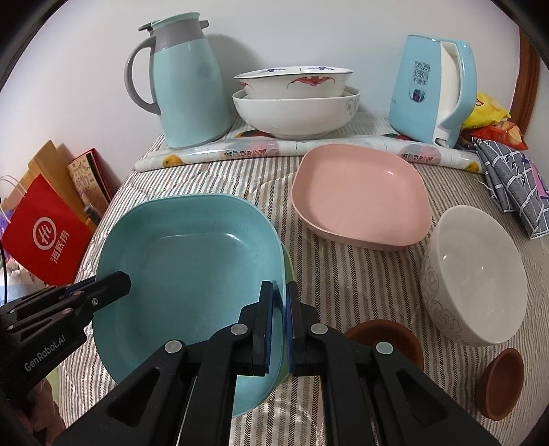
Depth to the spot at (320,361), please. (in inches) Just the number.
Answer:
2.5
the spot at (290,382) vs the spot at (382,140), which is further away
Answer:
spot at (382,140)
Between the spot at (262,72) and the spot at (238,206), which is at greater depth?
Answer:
spot at (262,72)
